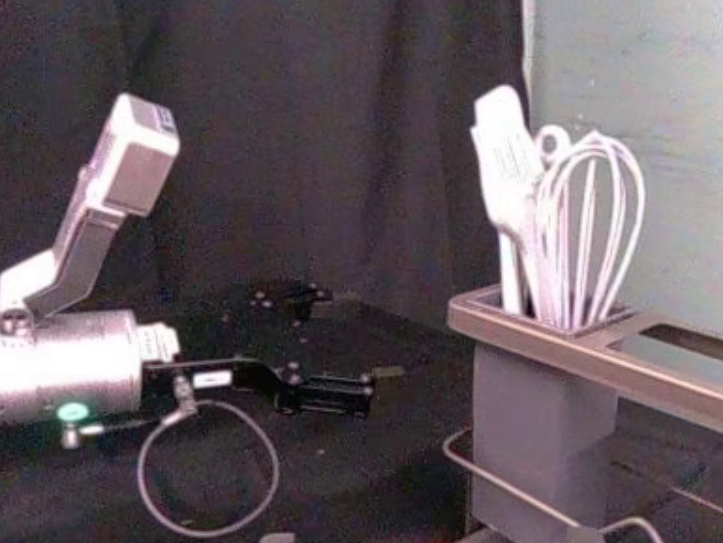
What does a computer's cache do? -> It keeps frequently used data close at hand so it can be reached faster.
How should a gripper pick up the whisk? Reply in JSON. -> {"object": "whisk", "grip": "gently, without crushing the wires", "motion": "lift straight up until clear of the holder"}
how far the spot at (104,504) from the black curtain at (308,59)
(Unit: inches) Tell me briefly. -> Approximately 22.3 inches.
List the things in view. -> A robot arm, a gripper, a looped cable, a whisk, a spatula-like utensil, a utensil holder, a rack and a black curtain.
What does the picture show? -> A robot arm with a camera and gripper faces a holder of kitchen utensils in front of a dark curtain.
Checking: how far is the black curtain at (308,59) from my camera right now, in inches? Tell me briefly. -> Around 34.2 inches.
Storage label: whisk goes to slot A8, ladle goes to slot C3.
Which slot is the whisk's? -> Slot A8.
